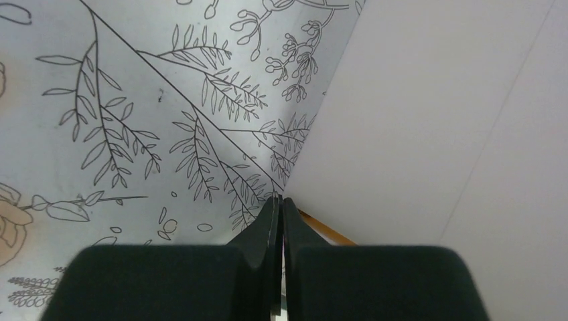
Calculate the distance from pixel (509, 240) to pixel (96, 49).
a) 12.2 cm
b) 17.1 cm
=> b
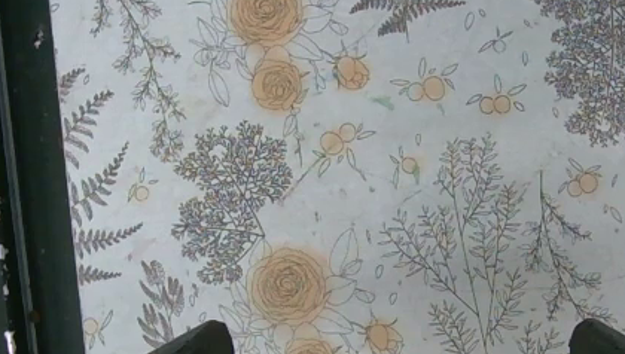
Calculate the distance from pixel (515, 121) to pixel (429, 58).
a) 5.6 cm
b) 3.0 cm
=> a
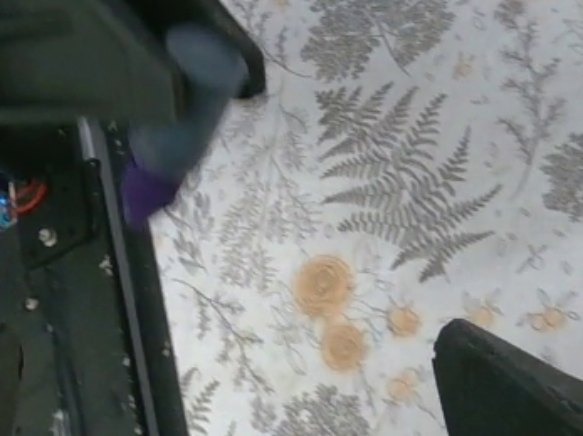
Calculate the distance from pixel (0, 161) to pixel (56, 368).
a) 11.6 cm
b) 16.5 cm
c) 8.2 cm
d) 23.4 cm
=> b
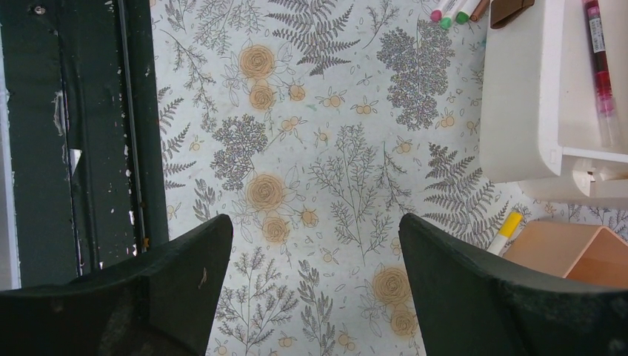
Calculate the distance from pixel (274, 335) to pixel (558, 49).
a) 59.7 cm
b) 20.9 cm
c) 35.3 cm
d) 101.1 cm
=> c
